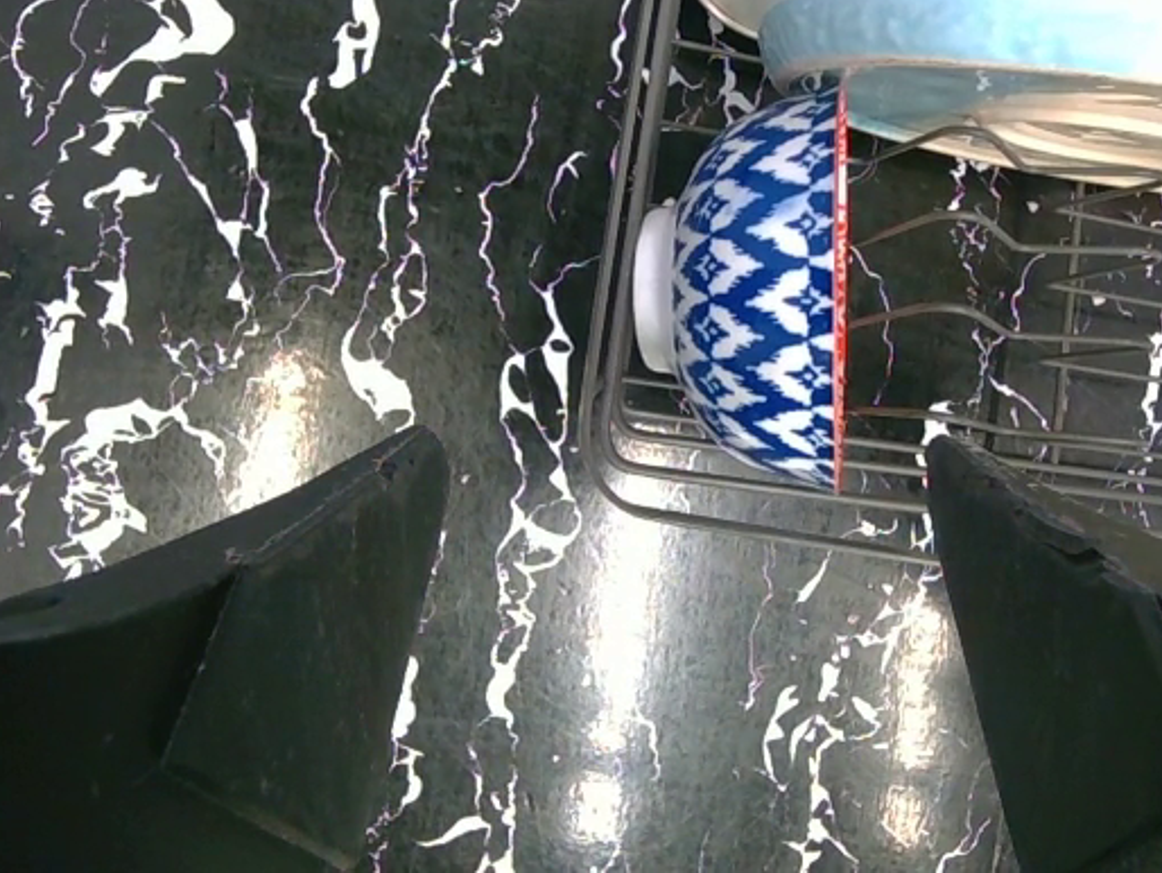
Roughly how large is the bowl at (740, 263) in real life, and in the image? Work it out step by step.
Real size ≈ 8.7 cm
Edge pixels: (736, 455), (743, 121)
Apparent size = √((743 - 736)² + (455 - 121)²) = 334 px
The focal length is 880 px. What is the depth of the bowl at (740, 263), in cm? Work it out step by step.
Distance from the camera = focal length · real size / apparent size = 880 · 8.7 / 334 = 22.9 cm
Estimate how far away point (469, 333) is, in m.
0.31
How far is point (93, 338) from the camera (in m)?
0.28
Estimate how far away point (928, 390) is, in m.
0.35
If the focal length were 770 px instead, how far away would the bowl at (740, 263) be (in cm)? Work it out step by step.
Distance from the camera = focal length · real size / apparent size = 770 · 8.7 / 334 = 20.1 cm
